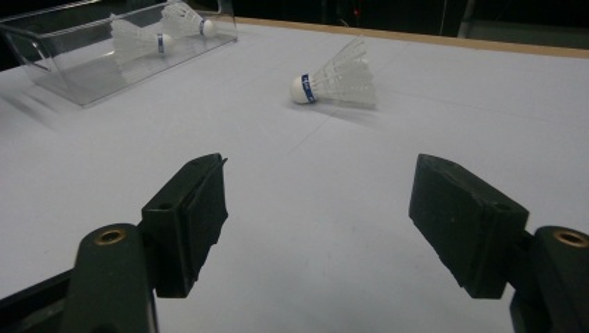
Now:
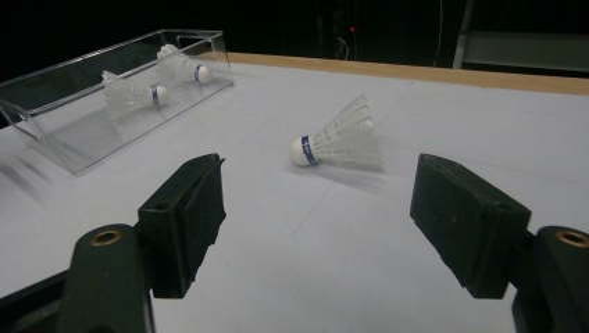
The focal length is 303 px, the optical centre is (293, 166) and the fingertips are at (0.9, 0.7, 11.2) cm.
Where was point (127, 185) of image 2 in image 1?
[132, 117]
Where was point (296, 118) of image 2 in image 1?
[297, 68]
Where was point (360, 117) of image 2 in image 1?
[358, 52]
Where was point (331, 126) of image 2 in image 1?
[330, 64]
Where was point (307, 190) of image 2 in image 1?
[304, 122]
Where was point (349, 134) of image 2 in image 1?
[346, 70]
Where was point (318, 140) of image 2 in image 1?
[317, 78]
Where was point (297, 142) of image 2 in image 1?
[298, 80]
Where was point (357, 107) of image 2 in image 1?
[356, 44]
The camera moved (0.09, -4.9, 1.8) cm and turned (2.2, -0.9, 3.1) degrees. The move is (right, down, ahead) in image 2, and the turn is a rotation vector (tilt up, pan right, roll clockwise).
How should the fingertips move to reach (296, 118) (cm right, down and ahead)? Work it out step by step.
In image 1: (297, 68)
Lens distortion: small
With the camera's turn undone = (297, 68) rotated by (-2.2, 0.9, -3.1) degrees = (297, 80)
Shift in y = 80 - 118 = -38 px
Pixels from centre = 80 - 166 = -86 px
Depth = (focal length × move down - pixels from centre × move ahead) / shift = (303 × (-4.9) - (-86) × 1.8) / (-38) = (-1484.7 - (-154.8)) / (-38) = -1329.9 / (-38) = 35.0 cm
Right of the camera = (x - centre x) × depth / focal length = (296 - 293) × 35.0 / 303 = 0.3 cm
Down from the camera = (y - centre y) × depth / focal length = (118 - 166) × 35.0 / 303 = -5.5 cm
From the fingertips = (right, down, depth) - fingertips = (0.3, -5.5, 35.0) - (0.9, 0.7, 11.2) = (-0.6, -6.2, 23.8) cm
Between the fingers? no
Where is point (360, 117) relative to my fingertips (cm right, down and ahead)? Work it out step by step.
In image 1: (358, 52)
Lens distortion: small
With the camera's turn undone = (358, 52) rotated by (-2.2, 0.9, -3.1) degrees = (356, 61)
Shift in y = 61 - 117 = -56 px
Pixels from centre = 61 - 166 = -105 px
Depth = (focal length × move down - pixels from centre × move ahead) / shift = (303 × (-4.9) - (-105) × 1.8) / (-56) = (-1484.7 - (-189)) / (-56) = -1295.7 / (-56) = 23.1 cm
Right of the camera = (x - centre x) × depth / focal length = (360 - 293) × 23.1 / 303 = 5.1 cm
Down from the camera = (y - centre y) × depth / focal length = (117 - 166) × 23.1 / 303 = -3.7 cm
From the fingertips = (right, down, depth) - fingertips = (5.1, -3.7, 23.1) - (0.9, 0.7, 11.2) = (4.2, -4.4, 11.9) cm
Between the fingers? no
